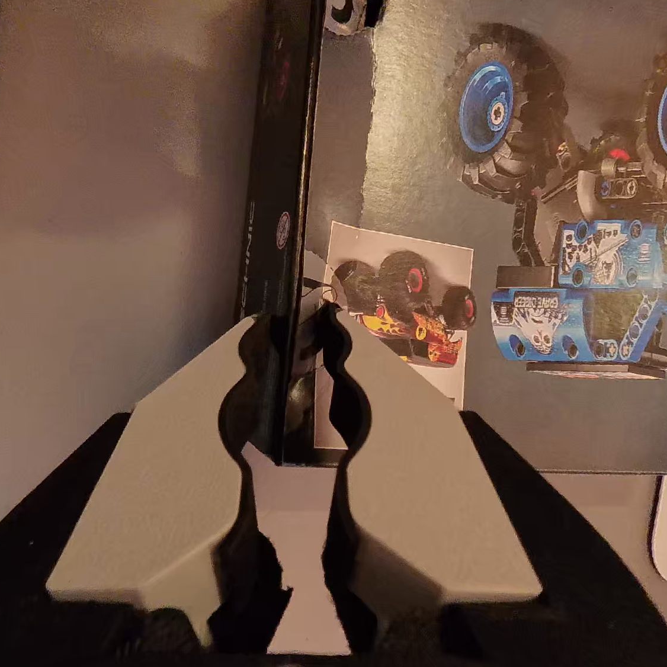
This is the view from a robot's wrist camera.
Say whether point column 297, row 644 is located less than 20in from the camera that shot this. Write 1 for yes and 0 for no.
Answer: 1
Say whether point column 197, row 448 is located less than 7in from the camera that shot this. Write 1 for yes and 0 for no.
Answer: 1
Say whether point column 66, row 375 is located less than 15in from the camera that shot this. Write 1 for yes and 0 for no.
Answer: 1
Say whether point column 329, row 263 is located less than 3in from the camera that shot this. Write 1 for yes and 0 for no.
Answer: 0
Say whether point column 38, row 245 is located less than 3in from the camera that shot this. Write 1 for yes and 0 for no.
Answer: 0
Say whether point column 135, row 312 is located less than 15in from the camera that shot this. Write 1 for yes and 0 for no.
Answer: 1
